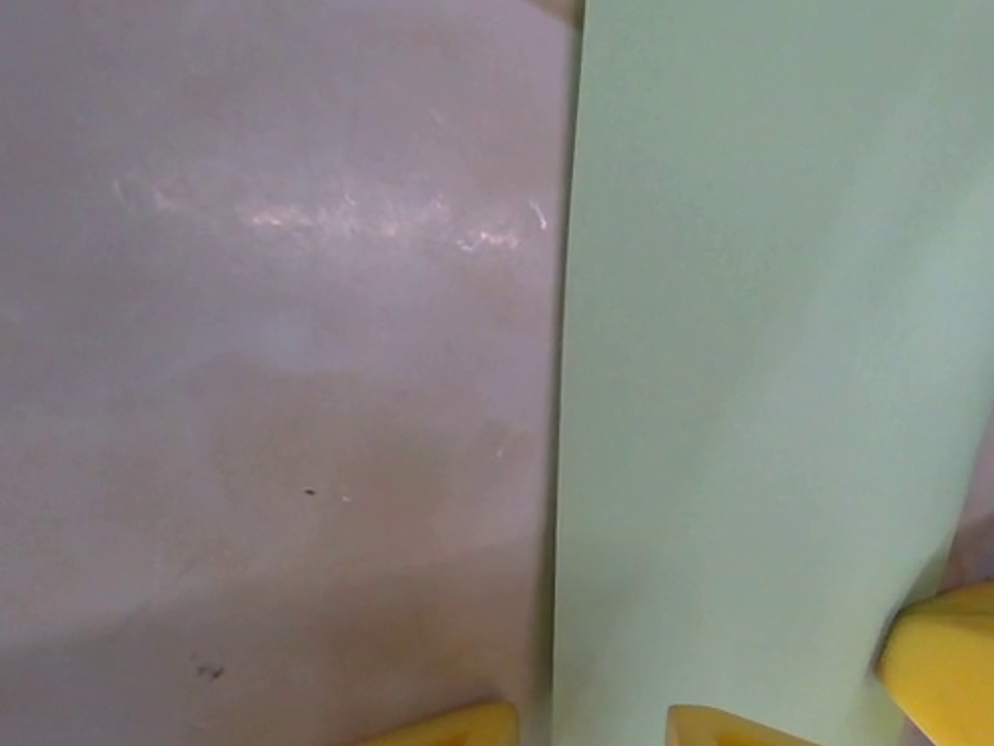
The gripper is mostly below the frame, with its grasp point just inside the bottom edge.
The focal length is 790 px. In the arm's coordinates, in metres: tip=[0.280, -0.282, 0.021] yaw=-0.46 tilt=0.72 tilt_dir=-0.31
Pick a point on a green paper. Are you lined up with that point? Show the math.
Green paper: pixel (824, 147)
Where the gripper would land, going straight down: (559, 715)
Offset right in the image ≈ 0.041 m
Offset up in the image ≈ 0.067 m
Image right, in the arm's axes = (cos(yaw), sin(yaw)) = (cos(-0.46), sin(-0.46)) = (0.896, -0.444)
Image up, in the arm's axes = (-sin(yaw), cos(yaw)) = (0.444, 0.896)
Move = offset right × image right + offset up × image up = 0.041 × (0.896, -0.444) + 0.067 × (0.444, 0.896) = (0.066, 0.042) m
Target = tip + move = (0.280, -0.282) + (0.066, 0.042) = (0.346, -0.240) m
Distance to move = √(0.066² + 0.042²) = 0.078 m
Lined up (within 0.02 m)? 0.078 ≥ 0.02, so no
